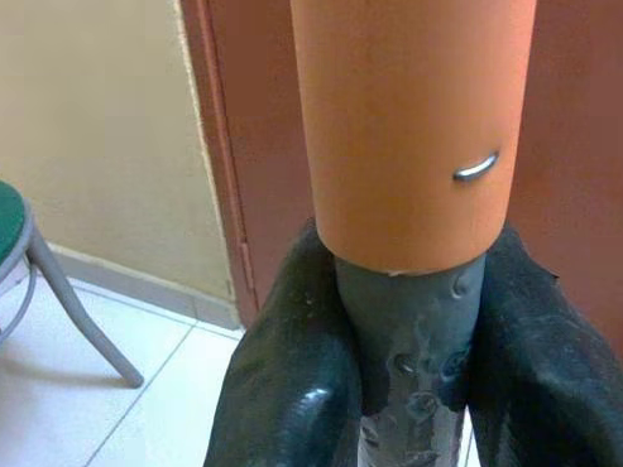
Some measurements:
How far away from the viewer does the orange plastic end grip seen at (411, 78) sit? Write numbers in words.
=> fifty-three millimetres
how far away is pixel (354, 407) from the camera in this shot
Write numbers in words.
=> sixty-eight millimetres
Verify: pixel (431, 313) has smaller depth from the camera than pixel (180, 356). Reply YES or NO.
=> YES
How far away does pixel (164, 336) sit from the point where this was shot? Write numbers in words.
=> one thousand one hundred nineteen millimetres
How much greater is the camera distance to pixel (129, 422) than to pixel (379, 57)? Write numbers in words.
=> nine hundred nineteen millimetres
